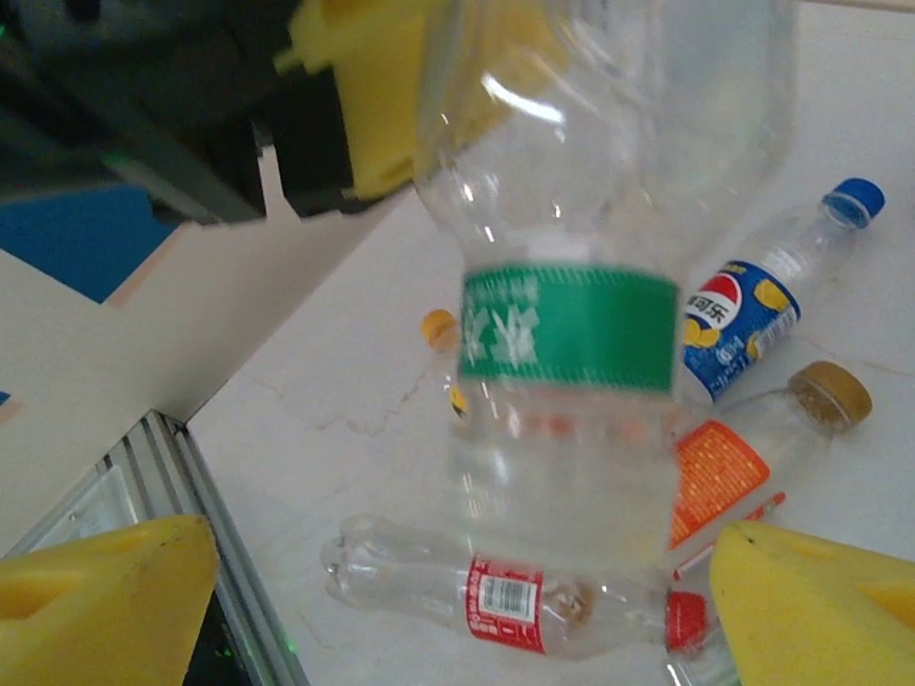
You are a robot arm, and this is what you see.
Is the x-value of the yellow cap near [831, 393] larger than that of the bottle near [386, 565] in the image? Answer: yes
With a gradient filter shading the lower part of the frame, which of the yellow cap near [831, 393] or the bottle near [386, 565] receives heavier shading? Answer: the bottle
Taking horizontal pixel position as a number rising toward the right, does the bottle near [386, 565] score higher than the yellow cap near [831, 393]? Answer: no
